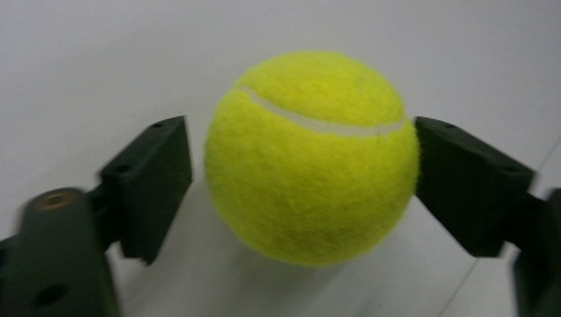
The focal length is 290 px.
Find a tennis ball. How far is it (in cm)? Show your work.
Location: (312, 145)
Endpoints: (205, 158), (417, 158)
Size in the image = 417 - 205 = 212 px
True size ≈ 5.6 cm
Distance from the camera = focal length · true size / size in the image = 290 · 5.6 / 212 = 7.7 cm
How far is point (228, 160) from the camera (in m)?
0.070
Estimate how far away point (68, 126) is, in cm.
11.2
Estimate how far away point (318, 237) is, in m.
0.069
